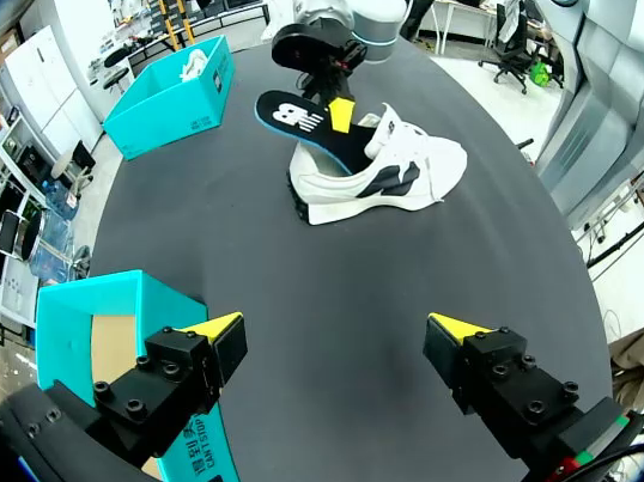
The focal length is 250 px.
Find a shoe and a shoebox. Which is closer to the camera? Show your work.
Shoe: at (414, 169), depth: about 33.9 cm
Shoebox: at (162, 109), depth: about 42.1 cm
Depths: 33.9 < 42.1
Answer: shoe
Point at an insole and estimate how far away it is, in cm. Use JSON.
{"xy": [289, 114], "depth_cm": 25.4}
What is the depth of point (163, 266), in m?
0.339
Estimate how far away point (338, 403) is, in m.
0.244
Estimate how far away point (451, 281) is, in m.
0.316
